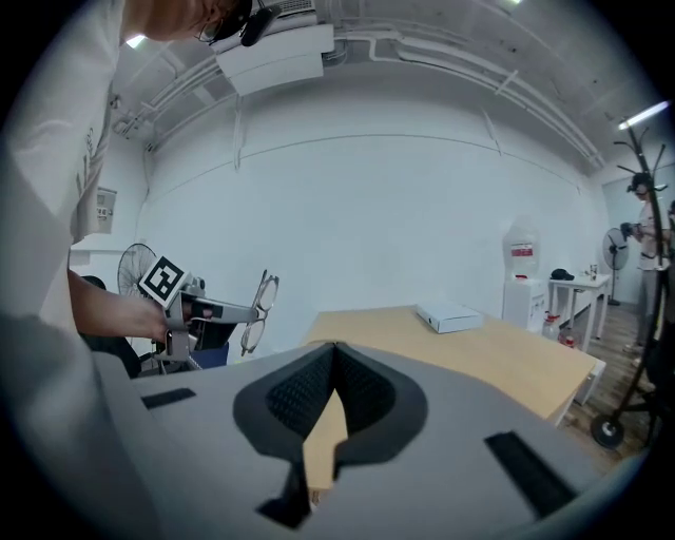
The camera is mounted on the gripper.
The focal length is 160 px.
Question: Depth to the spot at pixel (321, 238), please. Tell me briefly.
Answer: Looking through the camera, the spot at pixel (321, 238) is about 1.149m away.

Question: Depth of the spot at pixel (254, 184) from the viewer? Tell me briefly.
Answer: From the viewpoint of this photo, the spot at pixel (254, 184) is 1.192m away.

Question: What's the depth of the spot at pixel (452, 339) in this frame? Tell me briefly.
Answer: The spot at pixel (452, 339) lies at roughly 0.543m from the camera.

